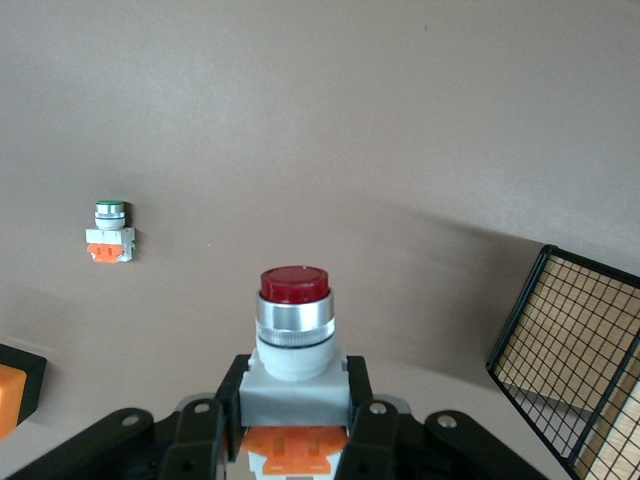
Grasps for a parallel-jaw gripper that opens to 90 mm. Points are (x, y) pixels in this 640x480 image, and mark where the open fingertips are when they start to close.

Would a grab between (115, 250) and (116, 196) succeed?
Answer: No

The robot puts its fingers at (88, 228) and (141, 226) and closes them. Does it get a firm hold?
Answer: Yes

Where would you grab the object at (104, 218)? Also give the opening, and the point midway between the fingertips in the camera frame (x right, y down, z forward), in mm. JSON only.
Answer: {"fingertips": [[112, 194], [117, 264]], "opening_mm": 76, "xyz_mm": [-224, -15, 415]}

